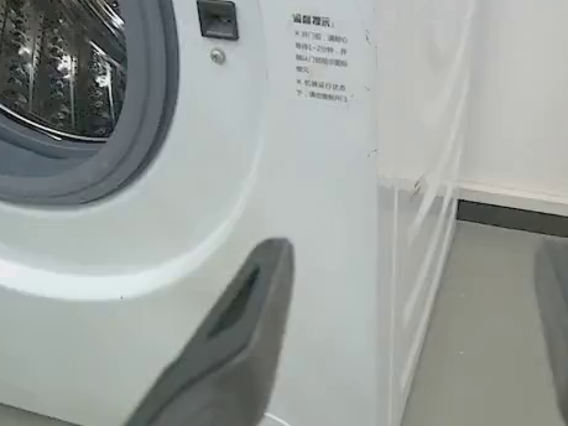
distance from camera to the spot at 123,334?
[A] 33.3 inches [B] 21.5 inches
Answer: [B] 21.5 inches
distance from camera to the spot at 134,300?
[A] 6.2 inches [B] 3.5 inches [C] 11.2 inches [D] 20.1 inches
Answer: [D] 20.1 inches
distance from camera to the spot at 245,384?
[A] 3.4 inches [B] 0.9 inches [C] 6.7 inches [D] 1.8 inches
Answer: [A] 3.4 inches
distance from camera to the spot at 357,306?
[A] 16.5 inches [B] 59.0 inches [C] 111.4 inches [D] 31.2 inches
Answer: [A] 16.5 inches
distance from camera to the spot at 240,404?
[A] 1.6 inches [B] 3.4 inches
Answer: [B] 3.4 inches
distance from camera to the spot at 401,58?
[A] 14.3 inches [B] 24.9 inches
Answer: [A] 14.3 inches
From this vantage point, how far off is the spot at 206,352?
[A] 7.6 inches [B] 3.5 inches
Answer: [B] 3.5 inches
